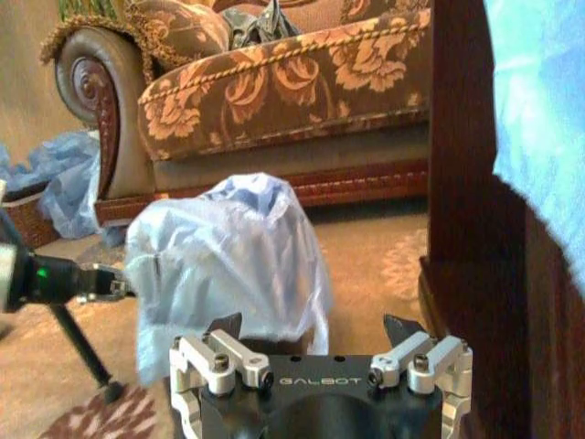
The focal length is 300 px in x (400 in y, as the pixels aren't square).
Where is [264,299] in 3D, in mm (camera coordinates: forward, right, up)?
(343, -34, -63)

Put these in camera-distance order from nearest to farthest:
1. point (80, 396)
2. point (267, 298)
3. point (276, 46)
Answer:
point (267, 298), point (80, 396), point (276, 46)

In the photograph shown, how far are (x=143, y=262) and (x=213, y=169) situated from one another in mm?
722

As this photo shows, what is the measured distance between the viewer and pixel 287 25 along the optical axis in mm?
1380

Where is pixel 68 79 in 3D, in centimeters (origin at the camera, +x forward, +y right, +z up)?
(101.6, -77.7, 38.0)

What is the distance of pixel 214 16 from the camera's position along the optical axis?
1.355 m

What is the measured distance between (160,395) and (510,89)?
62.1cm

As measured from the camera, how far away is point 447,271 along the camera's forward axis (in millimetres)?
594

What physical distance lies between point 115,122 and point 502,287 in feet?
3.867

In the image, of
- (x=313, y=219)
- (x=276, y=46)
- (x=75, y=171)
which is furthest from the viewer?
(x=75, y=171)

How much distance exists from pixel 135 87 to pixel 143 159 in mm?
186

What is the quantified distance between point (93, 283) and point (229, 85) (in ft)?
1.922

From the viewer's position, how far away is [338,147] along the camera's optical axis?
0.940 m

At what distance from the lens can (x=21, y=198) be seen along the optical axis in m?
1.322

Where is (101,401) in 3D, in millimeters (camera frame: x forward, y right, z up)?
(568, -369, -250)

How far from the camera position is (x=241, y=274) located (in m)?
0.328

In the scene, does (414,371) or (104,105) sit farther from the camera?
(104,105)

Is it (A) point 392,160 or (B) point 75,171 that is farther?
(B) point 75,171

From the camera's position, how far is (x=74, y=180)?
1.424 metres

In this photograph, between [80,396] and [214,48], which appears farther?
[214,48]

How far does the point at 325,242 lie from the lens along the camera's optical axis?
0.950m

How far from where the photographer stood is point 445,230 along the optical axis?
606 mm

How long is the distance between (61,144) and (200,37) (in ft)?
3.176
